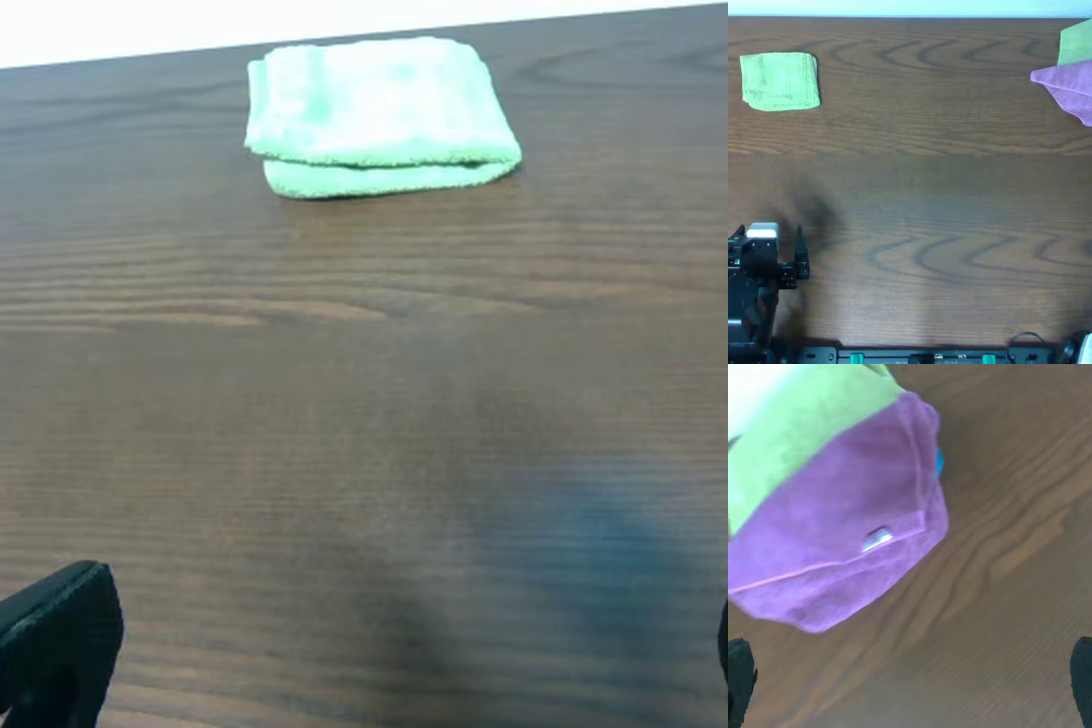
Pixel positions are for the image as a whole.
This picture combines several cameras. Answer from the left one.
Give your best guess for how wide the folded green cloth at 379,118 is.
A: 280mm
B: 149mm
B
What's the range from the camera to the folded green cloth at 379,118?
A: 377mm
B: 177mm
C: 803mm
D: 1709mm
A
